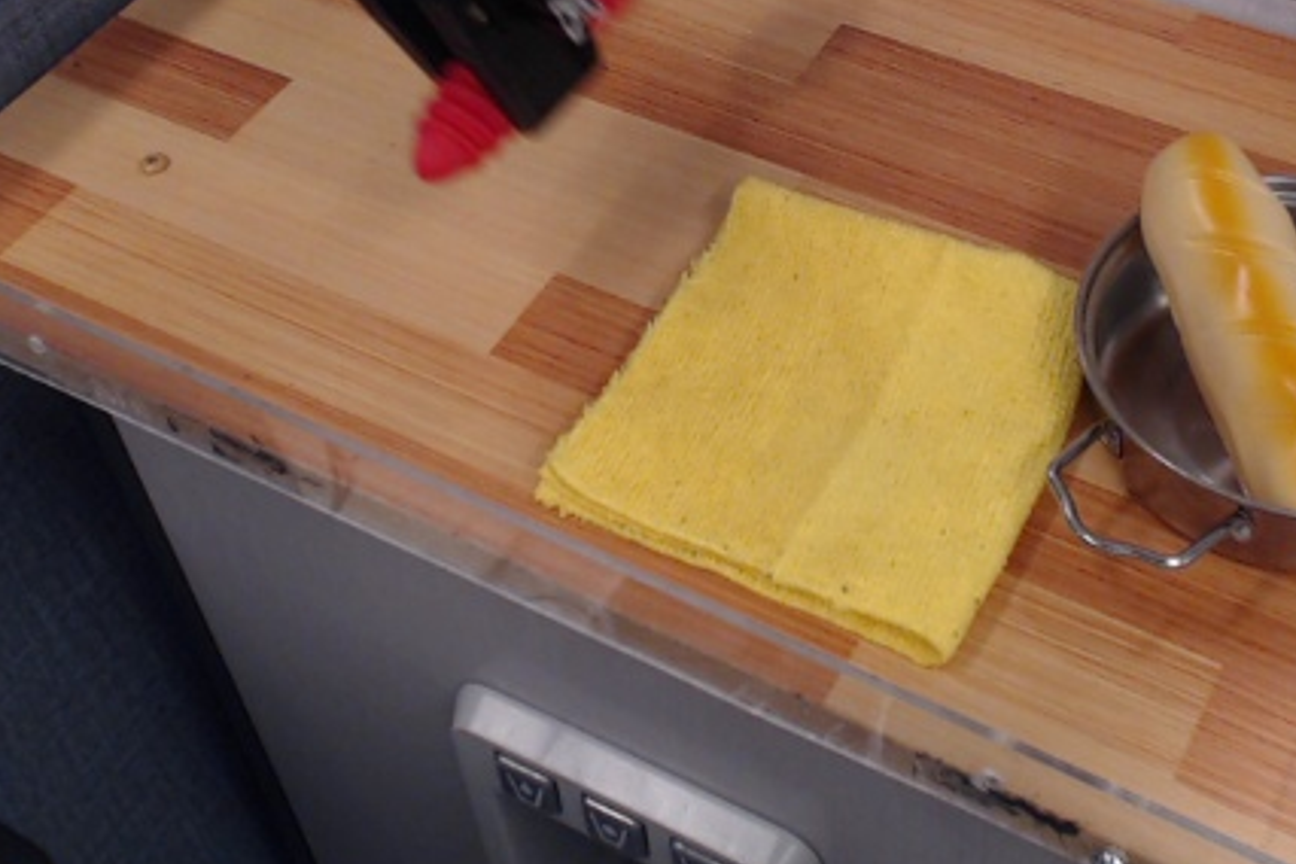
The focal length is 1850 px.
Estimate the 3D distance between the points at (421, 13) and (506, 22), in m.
0.04
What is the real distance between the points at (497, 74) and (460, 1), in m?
0.03
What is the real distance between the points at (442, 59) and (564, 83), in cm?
3.7
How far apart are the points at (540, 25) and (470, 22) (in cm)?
2.7
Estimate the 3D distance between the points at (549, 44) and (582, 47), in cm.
1.0
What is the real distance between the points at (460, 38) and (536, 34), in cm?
2.1
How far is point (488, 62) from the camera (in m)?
0.41
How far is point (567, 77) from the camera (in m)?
0.44
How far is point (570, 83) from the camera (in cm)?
43.7
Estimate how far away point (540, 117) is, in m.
0.43
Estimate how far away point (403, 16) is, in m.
0.44
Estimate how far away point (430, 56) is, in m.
0.45
